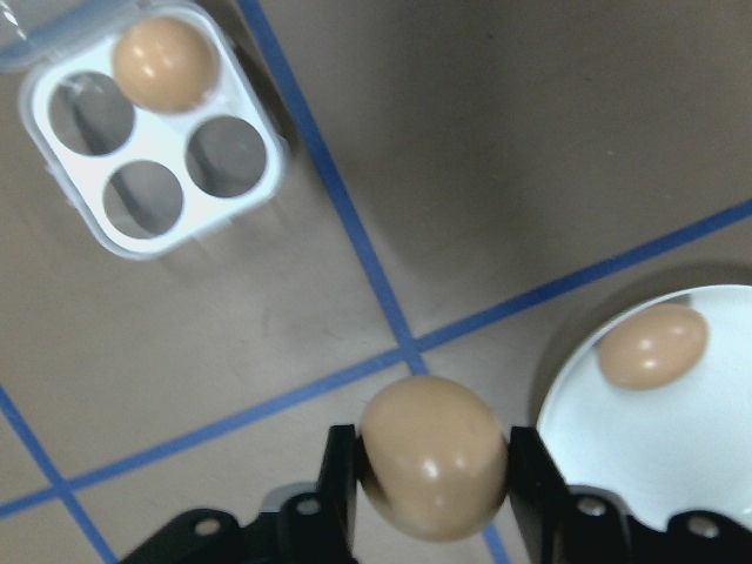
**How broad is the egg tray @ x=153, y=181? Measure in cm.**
10.4

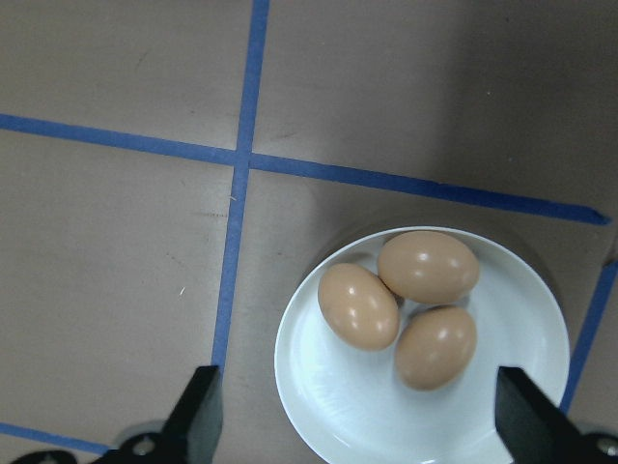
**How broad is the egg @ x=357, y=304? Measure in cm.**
4.0

